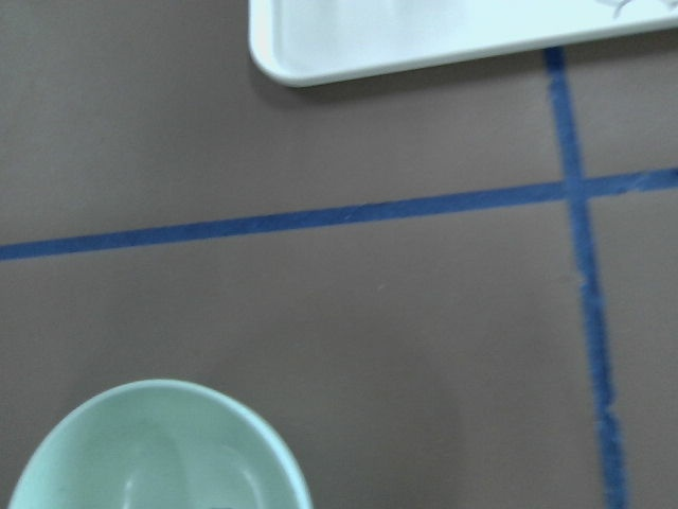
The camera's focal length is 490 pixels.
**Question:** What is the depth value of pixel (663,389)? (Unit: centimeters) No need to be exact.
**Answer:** 23 cm

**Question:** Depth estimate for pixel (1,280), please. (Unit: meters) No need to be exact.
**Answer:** 0.30 m

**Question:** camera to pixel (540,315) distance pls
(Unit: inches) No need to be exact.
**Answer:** 10 in

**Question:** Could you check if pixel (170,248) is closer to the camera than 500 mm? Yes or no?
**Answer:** Yes

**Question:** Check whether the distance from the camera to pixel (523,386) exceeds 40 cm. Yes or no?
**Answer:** No

